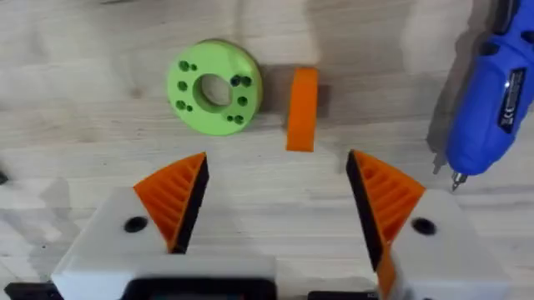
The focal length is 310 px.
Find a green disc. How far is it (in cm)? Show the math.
Pixel: (214, 57)
Edges: (171, 66), (257, 108)
Size in the image = sqrt((257 - 171)^2 + (108 - 66)^2) = 96 px
True size ≈ 8.6 cm
Depth = focal length * true size / size in the image = 310 * 8.6 / 96 = 27.8 cm
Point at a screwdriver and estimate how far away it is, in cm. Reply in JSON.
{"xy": [499, 92], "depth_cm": 22.6}
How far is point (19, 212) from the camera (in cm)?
42.1
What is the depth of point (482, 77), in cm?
23.1
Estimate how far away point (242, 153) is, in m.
0.330
